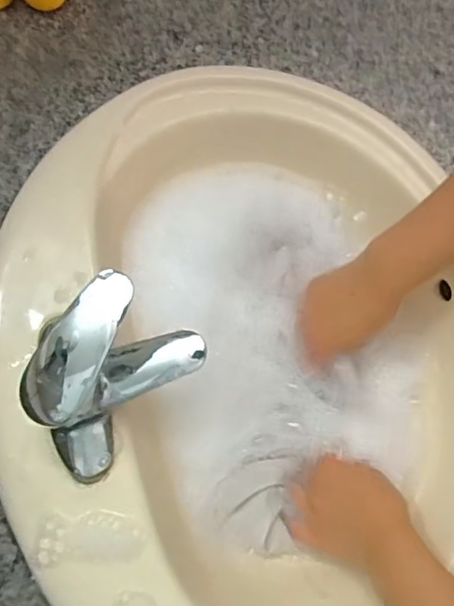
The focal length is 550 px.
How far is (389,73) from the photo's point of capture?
21.04 inches

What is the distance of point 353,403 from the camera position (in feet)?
1.757

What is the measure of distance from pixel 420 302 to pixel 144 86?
1.125ft

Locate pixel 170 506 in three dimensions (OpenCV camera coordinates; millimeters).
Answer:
(-45, 158, 463)

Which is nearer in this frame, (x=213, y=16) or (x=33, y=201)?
(x=33, y=201)

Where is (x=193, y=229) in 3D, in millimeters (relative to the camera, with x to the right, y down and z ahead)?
(-33, -74, 533)

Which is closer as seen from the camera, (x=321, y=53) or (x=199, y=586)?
(x=199, y=586)

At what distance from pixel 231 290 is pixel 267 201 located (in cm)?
10.8

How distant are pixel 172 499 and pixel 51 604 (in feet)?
0.359

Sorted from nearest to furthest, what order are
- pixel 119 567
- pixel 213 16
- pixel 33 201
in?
pixel 119 567 < pixel 33 201 < pixel 213 16

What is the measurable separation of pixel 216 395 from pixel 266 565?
148 mm

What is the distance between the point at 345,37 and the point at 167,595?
0.526 meters

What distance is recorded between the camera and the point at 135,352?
429 mm

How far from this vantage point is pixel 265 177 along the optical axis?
562 mm

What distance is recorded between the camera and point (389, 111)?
20.74 inches

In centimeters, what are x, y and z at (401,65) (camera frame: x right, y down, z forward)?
(18.1, -24.5, 53.5)

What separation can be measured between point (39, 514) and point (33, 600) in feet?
0.205

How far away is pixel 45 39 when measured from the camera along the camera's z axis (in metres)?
0.536

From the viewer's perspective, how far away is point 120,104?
0.509 m

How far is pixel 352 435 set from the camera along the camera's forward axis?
0.523 metres

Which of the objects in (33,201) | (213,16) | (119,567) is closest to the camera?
(119,567)

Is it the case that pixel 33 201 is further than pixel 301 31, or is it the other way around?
pixel 301 31

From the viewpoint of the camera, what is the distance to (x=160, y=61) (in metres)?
0.534
